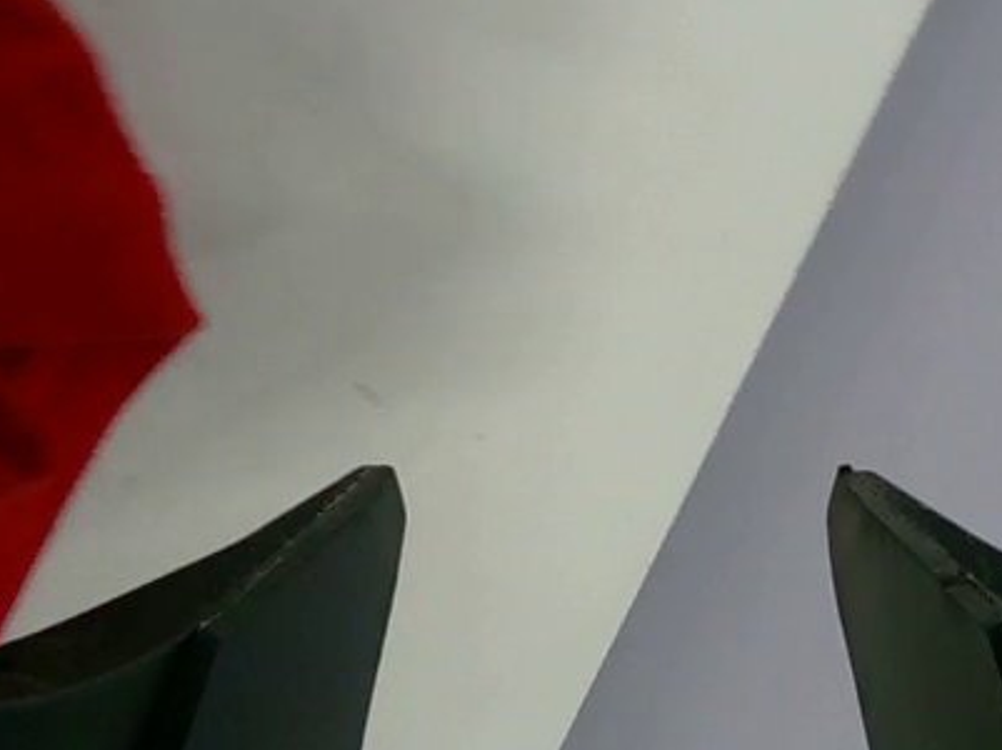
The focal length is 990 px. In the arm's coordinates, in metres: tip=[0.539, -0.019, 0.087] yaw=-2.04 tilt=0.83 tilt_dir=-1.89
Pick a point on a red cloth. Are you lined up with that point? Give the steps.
Red cloth: pixel (3, 296)
Going straight down, the gripper lands at: (310, 269)
Offset right in the picture ≈ -0.050 m
Offset up in the picture ≈ 0.030 m, after correcting for the viewing angle (in raw pixels, the point is below the landing spot)
Picture right, in the arm's axes = (cos(yaw), sin(yaw)) = (cos(-2.04), sin(-2.04)) = (-0.452, -0.892)
Picture up, in the arm's axes = (-sin(yaw), cos(yaw)) = (0.892, -0.452)
Move = offset right * picture right + offset up * picture up = -0.050 * (-0.452, -0.892) + 0.030 * (0.892, -0.452) = (0.049, 0.031) m
Target = tip + move = (0.539, -0.019) + (0.049, 0.031) = (0.588, 0.012) m
Length of the move = sqrt(0.049^2 + 0.031^2) = 0.058 m
Lined up (within 0.02 m)? 0.058 >= 0.02, so no
